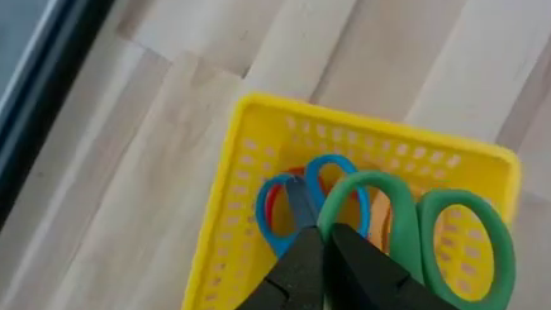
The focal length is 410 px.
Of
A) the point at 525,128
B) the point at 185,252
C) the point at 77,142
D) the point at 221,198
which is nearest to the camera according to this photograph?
the point at 221,198

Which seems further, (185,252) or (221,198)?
(185,252)

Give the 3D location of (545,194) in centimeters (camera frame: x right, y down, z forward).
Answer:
(13.3, 1.9, 19.8)

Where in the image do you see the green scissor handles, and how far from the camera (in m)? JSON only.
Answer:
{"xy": [468, 249], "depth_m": 0.176}

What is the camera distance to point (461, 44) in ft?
0.701

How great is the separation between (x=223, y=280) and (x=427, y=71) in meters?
0.149

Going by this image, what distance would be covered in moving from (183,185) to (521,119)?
0.603 ft

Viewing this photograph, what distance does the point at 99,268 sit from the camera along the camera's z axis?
0.244 metres

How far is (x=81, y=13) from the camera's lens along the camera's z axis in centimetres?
24.5

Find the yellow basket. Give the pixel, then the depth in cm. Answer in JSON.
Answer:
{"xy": [241, 181], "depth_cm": 18.6}

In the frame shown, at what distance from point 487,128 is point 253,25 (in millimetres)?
138

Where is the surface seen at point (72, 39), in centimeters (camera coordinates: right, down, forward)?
(-12.0, -6.8, 24.6)

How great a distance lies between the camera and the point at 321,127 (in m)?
0.177

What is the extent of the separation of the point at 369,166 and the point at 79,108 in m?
0.181

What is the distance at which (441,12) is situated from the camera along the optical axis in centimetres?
21.7

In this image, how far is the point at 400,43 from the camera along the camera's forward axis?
0.220 metres

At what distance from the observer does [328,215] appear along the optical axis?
107mm

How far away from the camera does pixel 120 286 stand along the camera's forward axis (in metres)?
0.240

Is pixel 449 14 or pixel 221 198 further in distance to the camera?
pixel 449 14
